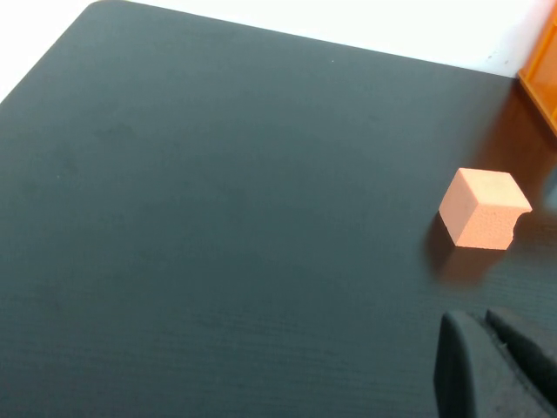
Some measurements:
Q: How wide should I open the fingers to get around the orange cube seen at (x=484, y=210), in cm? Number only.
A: 5.2
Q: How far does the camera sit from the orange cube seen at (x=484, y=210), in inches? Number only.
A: 12.7
